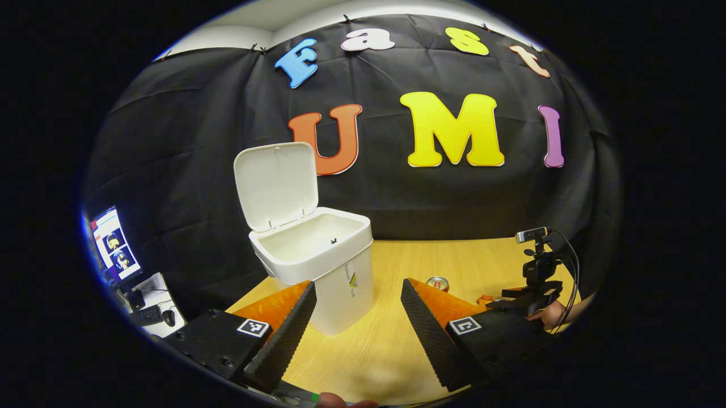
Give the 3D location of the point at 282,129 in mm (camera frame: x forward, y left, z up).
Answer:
(643, 330, 376)

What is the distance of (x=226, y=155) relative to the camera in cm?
62.2

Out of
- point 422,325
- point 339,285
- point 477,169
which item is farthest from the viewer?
point 477,169

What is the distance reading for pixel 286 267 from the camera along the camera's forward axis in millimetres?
217

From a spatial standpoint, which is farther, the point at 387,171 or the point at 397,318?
the point at 387,171

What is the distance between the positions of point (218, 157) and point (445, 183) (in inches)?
36.53

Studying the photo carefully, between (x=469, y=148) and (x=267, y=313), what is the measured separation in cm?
63.2

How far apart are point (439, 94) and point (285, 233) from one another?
65.1 cm

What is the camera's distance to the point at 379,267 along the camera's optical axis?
566 millimetres

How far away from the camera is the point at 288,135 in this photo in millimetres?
648

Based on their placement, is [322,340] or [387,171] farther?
[387,171]

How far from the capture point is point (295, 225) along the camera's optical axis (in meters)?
0.395

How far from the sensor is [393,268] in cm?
55.2

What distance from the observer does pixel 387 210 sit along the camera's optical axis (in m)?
0.633

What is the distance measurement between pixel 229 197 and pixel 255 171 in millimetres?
560

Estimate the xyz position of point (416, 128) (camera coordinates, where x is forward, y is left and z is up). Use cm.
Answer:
(50.8, -17.4, 28.7)

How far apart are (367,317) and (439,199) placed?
46.0cm

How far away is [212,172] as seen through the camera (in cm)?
58.6

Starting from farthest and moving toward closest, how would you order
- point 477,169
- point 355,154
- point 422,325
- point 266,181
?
point 355,154
point 477,169
point 266,181
point 422,325

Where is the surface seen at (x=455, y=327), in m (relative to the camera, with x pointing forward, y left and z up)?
(0.060, -0.045, -0.066)

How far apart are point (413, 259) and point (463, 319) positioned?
547 mm

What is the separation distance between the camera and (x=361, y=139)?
0.574 metres

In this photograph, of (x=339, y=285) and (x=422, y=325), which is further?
(x=339, y=285)
